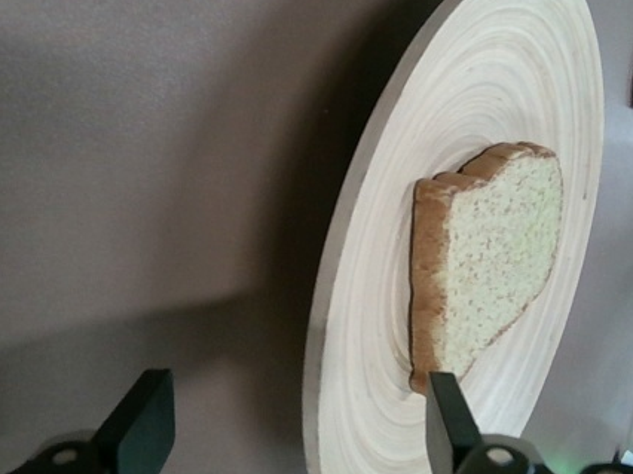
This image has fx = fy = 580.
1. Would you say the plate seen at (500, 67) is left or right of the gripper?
right
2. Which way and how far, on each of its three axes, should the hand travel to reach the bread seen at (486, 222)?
right 8.8 centimetres, up 3.9 centimetres, forward 13.6 centimetres
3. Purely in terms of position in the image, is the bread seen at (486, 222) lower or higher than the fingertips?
higher
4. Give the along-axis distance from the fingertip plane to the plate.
13.8 centimetres
